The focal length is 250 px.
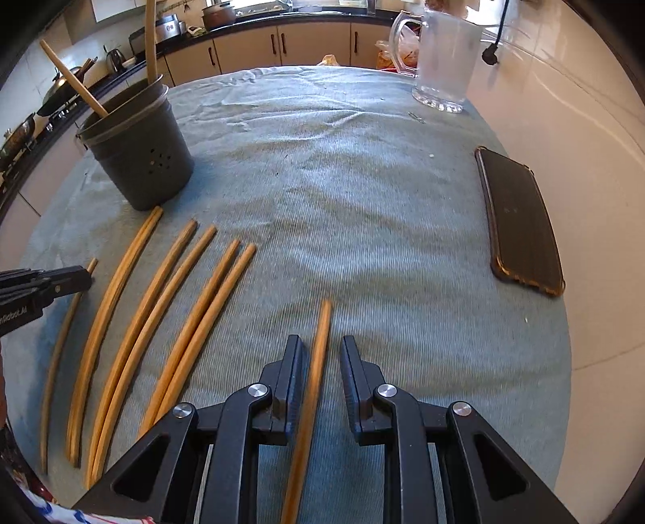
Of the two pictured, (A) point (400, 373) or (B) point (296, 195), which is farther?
(B) point (296, 195)

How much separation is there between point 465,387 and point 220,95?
1.460 feet

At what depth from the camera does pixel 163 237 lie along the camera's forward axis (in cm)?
16.4

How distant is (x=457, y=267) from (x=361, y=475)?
0.454 ft

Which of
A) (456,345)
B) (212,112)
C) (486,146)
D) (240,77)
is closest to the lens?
(456,345)

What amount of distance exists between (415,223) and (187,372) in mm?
175

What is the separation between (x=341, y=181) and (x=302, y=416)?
6.34 inches

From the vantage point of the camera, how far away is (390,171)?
0.185 meters

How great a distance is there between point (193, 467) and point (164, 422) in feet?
0.057

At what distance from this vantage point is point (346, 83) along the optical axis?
0.918 feet

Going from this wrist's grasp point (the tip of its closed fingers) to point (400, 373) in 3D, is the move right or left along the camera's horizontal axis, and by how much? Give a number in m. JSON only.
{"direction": "right", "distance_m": 0.042}

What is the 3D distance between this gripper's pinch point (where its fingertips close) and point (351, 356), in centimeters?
2.9

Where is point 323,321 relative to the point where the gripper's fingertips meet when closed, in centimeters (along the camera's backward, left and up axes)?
(-0.3, -0.2, 1.3)

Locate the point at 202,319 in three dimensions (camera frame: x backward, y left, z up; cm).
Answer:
(-13.1, 6.7, -2.4)

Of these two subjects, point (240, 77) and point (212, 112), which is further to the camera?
point (240, 77)

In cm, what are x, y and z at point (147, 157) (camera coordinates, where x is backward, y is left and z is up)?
(-13.8, 13.0, 9.2)

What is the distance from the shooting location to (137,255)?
0.512 ft

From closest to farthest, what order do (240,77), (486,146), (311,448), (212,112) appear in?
(311,448)
(486,146)
(212,112)
(240,77)

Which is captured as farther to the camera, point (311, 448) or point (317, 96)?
point (317, 96)

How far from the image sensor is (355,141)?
0.204m

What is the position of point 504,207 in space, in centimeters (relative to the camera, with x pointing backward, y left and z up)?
(-15.9, -15.7, 6.0)

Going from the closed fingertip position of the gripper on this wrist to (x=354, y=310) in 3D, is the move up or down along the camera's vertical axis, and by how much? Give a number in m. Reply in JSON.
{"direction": "up", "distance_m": 0.019}

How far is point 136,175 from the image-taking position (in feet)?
0.470

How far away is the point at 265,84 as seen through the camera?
11.25 inches

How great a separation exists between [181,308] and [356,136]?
0.209 meters

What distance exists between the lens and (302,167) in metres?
0.189

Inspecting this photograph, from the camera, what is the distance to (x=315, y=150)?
0.198 m
